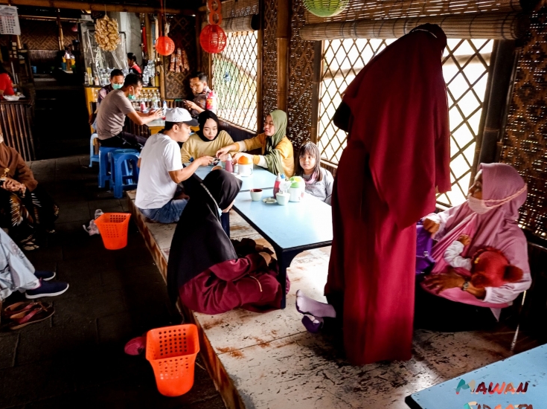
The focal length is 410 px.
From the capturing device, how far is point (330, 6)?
120 inches

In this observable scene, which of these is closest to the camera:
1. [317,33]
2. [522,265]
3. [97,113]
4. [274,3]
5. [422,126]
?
[422,126]

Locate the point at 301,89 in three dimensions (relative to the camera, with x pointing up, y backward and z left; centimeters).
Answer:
(141, -510, -34)

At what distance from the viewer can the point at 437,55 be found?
6.05 ft

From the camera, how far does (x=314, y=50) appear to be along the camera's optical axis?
472 centimetres

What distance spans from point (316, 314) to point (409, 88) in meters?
1.42

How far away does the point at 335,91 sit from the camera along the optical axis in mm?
4652

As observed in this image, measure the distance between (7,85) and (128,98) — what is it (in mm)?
3296

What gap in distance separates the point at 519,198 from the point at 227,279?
6.01 feet

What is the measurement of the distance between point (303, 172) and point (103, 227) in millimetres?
2164

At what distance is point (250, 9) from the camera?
614 centimetres

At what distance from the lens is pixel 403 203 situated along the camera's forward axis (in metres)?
1.94

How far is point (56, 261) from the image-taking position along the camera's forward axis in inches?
164

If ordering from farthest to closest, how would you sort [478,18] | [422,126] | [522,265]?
[478,18] → [522,265] → [422,126]

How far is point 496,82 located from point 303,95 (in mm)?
2568

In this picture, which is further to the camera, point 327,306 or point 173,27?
point 173,27

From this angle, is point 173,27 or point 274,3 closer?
point 274,3

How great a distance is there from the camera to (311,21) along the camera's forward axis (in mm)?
4561

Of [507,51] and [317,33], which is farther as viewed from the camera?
[317,33]

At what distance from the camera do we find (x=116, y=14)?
483 inches

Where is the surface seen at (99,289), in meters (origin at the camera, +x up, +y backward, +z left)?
(-0.76, -3.65, 1.54)

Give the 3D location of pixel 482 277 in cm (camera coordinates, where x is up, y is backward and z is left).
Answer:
(-42, -238, -121)

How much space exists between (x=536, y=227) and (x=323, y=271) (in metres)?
1.60
